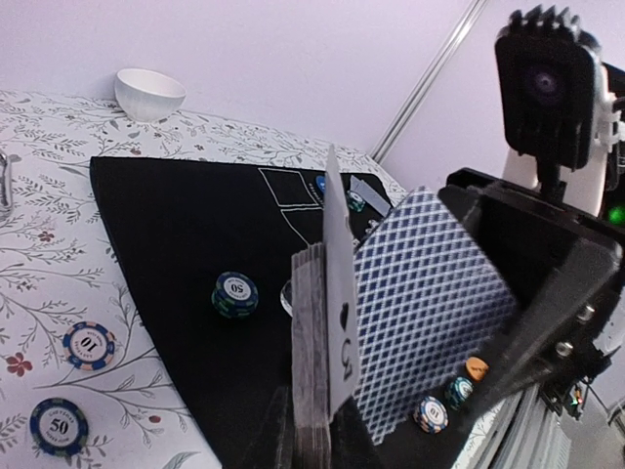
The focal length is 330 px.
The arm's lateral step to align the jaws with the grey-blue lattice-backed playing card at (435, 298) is 4.1 cm to the right.
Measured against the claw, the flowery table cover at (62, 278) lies left.
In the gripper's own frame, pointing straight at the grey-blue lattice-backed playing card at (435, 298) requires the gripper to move up.
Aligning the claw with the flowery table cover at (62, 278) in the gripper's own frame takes 20.4 cm to the left and 4.3 cm down.
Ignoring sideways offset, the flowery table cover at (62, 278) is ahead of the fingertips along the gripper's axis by 11.8 cm.
